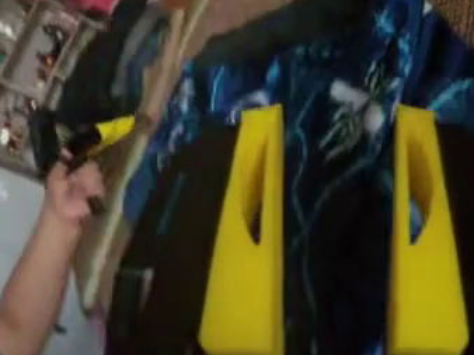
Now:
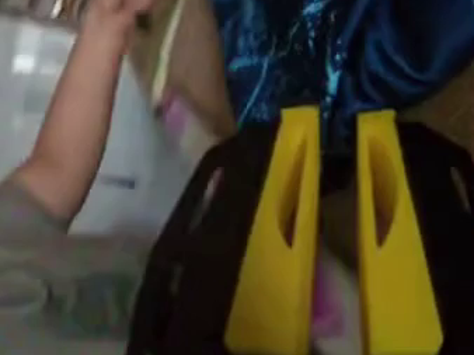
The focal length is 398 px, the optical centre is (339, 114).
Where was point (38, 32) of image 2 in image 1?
out of view
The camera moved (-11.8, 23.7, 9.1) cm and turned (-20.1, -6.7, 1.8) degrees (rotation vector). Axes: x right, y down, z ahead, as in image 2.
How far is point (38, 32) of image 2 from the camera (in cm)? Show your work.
Match in image 1: out of view, so can't triangulate
Estimated depth ≈ 239.8 cm
